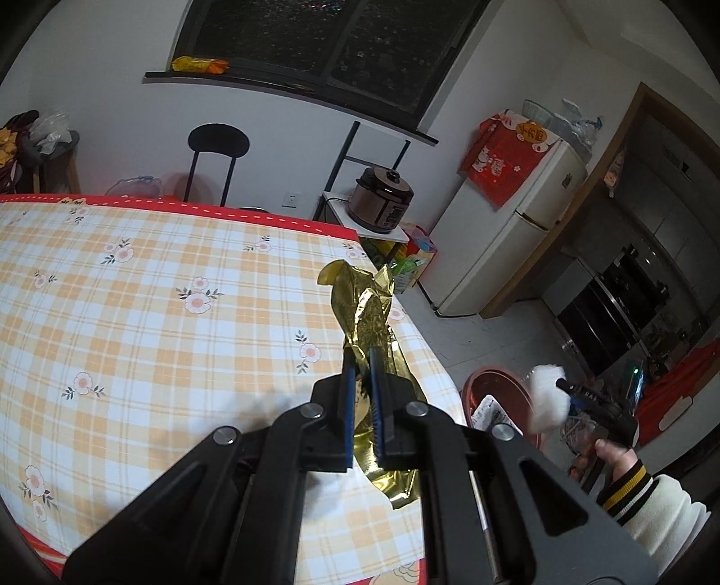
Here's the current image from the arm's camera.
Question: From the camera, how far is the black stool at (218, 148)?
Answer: 0.819m

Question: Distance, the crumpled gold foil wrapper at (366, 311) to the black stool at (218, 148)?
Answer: 1.008m

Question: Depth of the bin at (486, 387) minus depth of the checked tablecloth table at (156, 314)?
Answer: 0.280m

